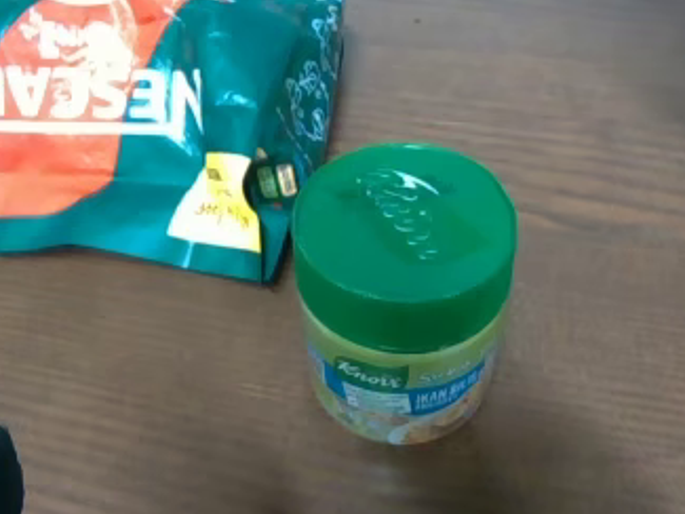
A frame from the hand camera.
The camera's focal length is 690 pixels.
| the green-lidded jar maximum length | 9.9 centimeters |
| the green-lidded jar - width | 6.0 centimeters |
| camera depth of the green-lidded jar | 20.0 centimeters |
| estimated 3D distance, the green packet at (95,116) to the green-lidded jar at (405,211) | 15.9 centimeters |
